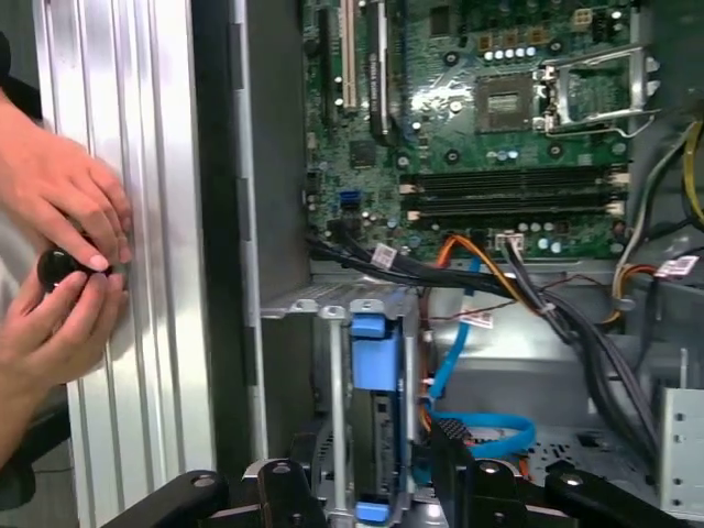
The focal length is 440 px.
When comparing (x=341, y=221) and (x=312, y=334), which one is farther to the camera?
(x=312, y=334)

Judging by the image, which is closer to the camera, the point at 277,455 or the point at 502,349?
the point at 277,455

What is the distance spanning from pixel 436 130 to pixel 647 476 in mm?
263

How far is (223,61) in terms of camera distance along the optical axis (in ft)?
0.696

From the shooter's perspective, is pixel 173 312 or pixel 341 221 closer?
pixel 341 221

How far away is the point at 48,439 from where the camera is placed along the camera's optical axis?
0.714 meters

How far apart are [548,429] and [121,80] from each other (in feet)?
1.660

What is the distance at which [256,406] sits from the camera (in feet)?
0.759

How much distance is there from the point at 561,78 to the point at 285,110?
20.0 centimetres

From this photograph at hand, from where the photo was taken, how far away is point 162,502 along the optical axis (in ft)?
0.312

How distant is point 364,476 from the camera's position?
0.237m

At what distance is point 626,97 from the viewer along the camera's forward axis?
1.005ft

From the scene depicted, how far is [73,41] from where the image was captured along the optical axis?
0.432 m

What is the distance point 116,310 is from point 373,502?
1.043 feet

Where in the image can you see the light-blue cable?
(455, 354)

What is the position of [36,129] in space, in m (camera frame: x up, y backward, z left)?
(0.133, -0.411, 0.298)

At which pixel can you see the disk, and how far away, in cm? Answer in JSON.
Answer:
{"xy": [370, 327], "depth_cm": 21.9}

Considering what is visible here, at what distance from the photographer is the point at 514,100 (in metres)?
0.327

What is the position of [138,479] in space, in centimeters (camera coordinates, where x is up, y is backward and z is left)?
(-22.5, -46.2, 22.6)
